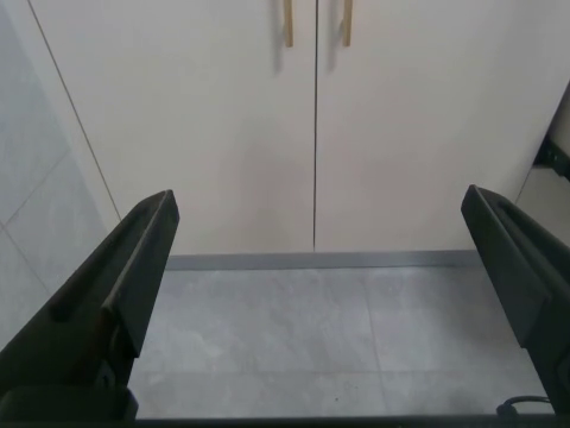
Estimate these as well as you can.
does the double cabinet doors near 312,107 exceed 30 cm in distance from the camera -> yes
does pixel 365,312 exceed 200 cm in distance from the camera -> no
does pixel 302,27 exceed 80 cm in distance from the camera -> no
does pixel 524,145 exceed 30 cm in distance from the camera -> yes
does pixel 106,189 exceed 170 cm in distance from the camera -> no
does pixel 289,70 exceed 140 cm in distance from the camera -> no
